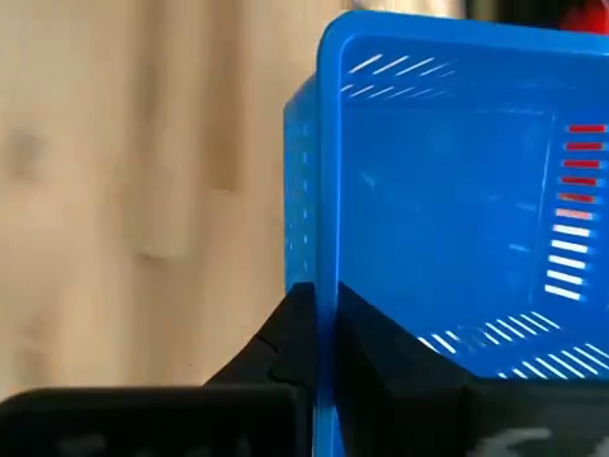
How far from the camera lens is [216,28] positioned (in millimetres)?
318

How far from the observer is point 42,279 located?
0.238 metres

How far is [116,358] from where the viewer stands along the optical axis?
263 mm

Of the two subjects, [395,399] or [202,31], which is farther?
[202,31]

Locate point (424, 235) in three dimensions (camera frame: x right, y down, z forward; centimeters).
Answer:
(6.3, 0.4, 22.2)

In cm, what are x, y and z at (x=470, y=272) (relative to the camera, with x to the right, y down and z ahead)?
(9.1, 2.4, 23.2)

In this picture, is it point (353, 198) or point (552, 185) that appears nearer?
point (353, 198)

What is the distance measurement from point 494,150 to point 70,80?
258 mm

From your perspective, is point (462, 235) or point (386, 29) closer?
point (386, 29)

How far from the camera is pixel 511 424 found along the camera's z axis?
3.6cm

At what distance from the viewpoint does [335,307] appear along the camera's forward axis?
8.9cm

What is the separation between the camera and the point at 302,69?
0.371m

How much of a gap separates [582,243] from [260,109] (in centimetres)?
24.4

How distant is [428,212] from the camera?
0.725 feet

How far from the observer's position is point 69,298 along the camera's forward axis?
0.810 ft

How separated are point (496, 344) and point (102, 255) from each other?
23.8 centimetres

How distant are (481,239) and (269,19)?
0.254 m

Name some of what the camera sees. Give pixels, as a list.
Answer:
- blue basket [314, 259]
